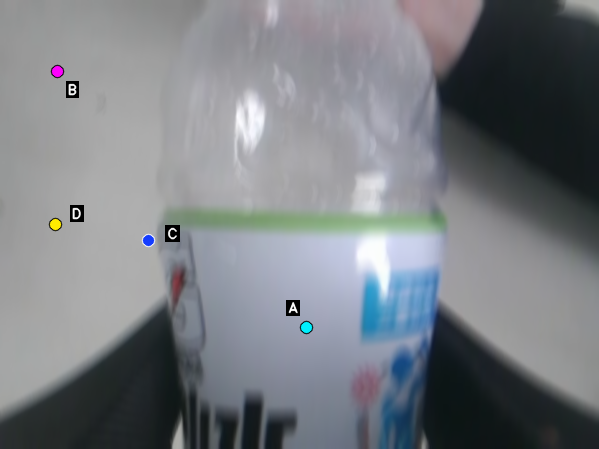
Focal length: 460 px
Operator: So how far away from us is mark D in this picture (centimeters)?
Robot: 35 centimetres
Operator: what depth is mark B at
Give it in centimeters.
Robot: 37 centimetres
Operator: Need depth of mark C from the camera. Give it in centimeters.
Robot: 35 centimetres
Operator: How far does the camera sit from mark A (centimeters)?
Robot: 7 centimetres
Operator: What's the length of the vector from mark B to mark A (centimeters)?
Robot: 37 centimetres
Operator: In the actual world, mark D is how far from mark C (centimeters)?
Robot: 7 centimetres
